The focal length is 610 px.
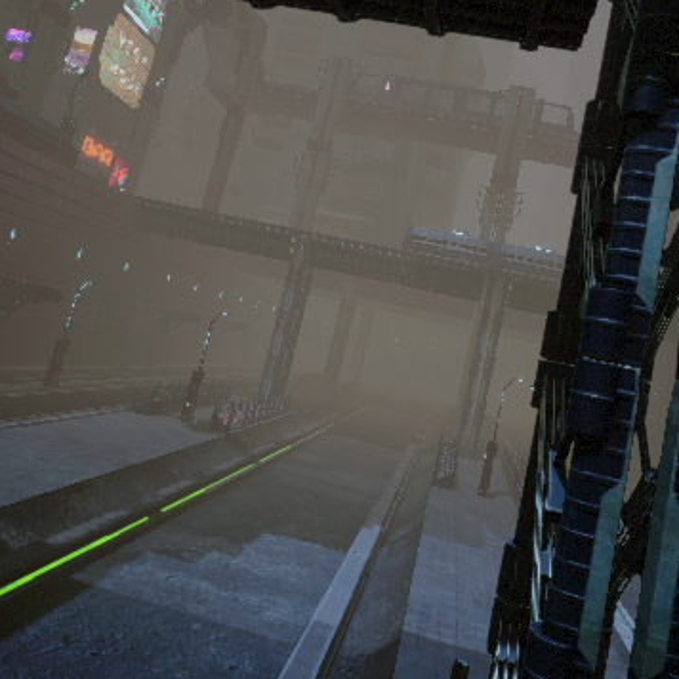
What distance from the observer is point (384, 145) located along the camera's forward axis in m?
62.4

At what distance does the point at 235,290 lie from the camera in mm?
67632

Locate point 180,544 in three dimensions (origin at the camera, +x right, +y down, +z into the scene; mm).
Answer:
(-4485, 5757, 19247)

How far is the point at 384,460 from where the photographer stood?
39.2m

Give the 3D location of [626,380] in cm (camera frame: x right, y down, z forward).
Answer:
(254, 34, 525)

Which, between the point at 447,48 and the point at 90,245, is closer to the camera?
the point at 90,245

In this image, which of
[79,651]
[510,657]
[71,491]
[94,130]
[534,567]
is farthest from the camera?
[94,130]

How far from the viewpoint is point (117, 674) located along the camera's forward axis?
494 inches

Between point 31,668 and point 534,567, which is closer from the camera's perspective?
point 534,567

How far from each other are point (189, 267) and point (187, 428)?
90.6 ft

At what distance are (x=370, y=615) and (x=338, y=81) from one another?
154 feet

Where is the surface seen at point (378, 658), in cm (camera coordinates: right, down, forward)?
(92, 654, 1379)

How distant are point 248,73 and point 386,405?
3757cm

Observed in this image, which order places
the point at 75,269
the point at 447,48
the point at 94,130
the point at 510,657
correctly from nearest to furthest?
the point at 510,657 < the point at 75,269 < the point at 94,130 < the point at 447,48

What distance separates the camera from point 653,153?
5238mm

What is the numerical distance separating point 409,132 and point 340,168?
488 inches

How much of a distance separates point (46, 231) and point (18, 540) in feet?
82.8

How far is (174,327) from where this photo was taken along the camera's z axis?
5554 cm

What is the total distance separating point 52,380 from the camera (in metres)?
33.2

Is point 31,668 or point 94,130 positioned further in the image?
point 94,130

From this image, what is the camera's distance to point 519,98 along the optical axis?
49.2 meters

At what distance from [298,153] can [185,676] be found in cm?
6478

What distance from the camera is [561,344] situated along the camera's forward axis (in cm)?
764
